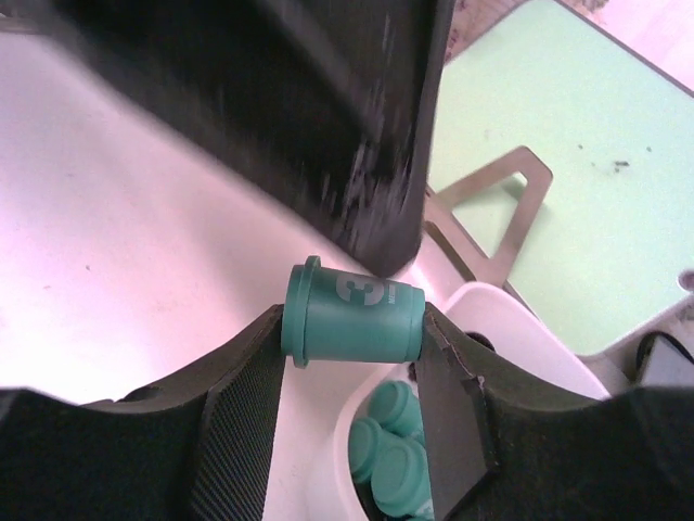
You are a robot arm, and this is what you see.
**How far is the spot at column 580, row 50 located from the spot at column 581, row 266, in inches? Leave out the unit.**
9.0

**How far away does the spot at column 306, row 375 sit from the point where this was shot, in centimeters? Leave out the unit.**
28.4

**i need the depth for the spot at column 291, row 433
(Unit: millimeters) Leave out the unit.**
252

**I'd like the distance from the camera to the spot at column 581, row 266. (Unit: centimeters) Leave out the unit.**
37.5

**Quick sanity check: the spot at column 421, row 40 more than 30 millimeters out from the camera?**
Yes

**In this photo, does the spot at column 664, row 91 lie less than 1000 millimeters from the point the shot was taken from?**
Yes

